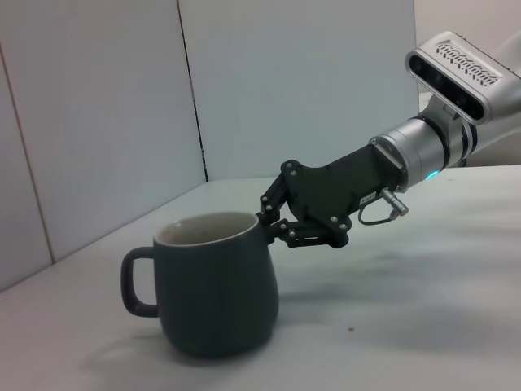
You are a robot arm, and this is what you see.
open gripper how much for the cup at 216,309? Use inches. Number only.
4.7
